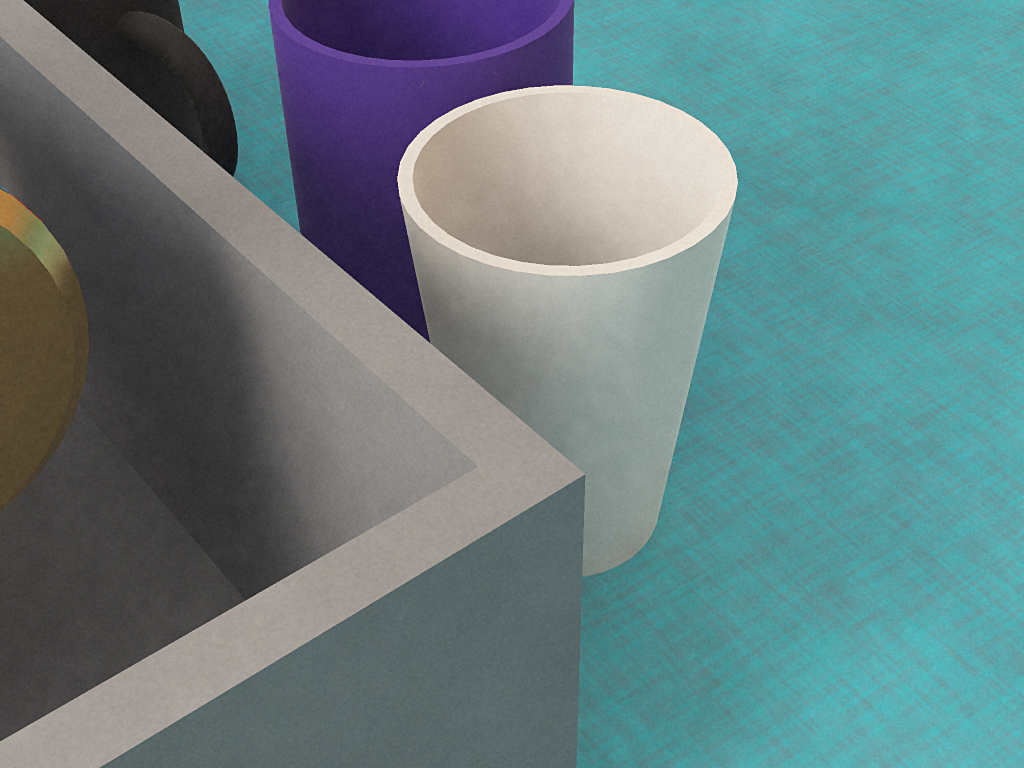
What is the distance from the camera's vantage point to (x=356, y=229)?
13.31 inches

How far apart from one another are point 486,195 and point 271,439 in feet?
0.29

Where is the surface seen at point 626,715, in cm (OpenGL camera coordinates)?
(2.5, -7.1, -30.2)

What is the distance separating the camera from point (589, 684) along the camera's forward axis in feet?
1.01

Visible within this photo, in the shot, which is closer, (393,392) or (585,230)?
(393,392)

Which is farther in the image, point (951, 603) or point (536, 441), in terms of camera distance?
point (951, 603)

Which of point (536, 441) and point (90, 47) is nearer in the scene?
point (536, 441)

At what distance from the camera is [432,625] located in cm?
18.5

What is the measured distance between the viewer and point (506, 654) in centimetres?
20.1

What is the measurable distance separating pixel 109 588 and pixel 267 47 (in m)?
0.26

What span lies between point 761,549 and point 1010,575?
5.8 centimetres

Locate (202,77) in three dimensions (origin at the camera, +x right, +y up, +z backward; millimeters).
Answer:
(-84, 84, -382)

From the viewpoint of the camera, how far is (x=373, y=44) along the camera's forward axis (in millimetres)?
372

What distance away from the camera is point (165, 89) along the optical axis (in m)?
0.42

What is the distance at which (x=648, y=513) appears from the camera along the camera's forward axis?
32.7 cm

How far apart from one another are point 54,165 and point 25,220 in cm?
9.7

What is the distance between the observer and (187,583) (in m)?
0.33
